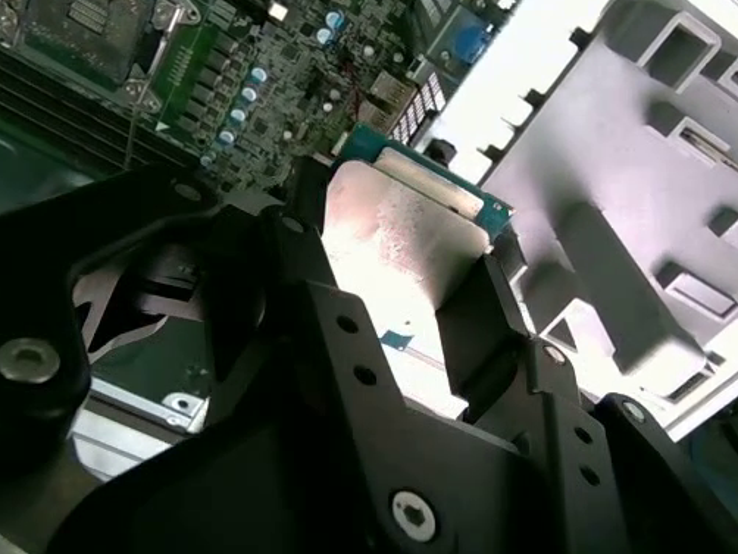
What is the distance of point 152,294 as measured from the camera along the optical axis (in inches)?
4.11

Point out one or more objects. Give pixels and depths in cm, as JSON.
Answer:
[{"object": "cpu", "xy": [397, 238], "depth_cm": 14.7}]

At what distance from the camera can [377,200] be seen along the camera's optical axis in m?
0.141

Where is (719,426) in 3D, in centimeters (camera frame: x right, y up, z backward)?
(70.3, -30.1, -118.4)

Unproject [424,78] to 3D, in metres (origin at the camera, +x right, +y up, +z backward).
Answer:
(0.027, 0.098, -0.287)

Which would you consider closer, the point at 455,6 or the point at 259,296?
the point at 259,296

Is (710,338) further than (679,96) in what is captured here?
Yes

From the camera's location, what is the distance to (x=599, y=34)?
320mm

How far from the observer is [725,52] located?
0.310m

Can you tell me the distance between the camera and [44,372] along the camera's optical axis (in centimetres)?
6.5

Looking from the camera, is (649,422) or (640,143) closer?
(649,422)

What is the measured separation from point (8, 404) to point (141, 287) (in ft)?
0.148

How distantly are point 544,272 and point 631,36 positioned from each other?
0.158 m

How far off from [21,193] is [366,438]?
314 millimetres

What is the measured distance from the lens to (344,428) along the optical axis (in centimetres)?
7.2

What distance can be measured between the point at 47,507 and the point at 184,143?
0.305 metres

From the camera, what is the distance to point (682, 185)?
36.7 centimetres

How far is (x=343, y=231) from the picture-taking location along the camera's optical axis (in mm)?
145
